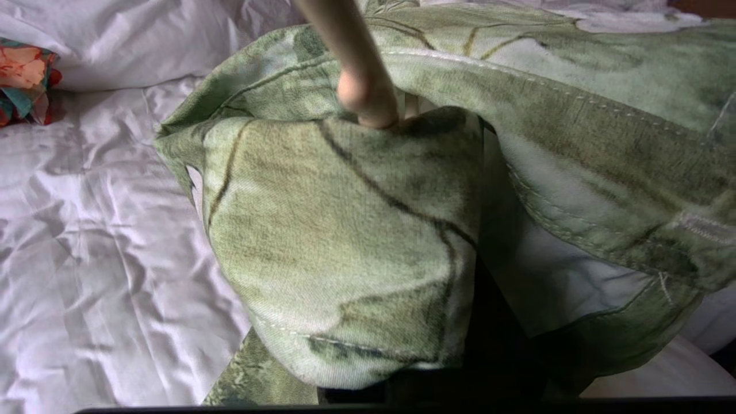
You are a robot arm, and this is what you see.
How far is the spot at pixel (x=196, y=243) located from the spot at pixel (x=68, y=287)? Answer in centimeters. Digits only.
14.2
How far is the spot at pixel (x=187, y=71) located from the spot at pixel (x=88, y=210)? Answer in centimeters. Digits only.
40.7
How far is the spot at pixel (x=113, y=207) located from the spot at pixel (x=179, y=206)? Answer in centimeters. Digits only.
8.5
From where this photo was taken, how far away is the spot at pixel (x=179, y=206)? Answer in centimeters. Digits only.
52.8
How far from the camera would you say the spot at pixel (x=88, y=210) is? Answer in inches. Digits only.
19.7
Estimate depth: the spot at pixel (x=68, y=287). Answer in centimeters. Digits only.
41.5
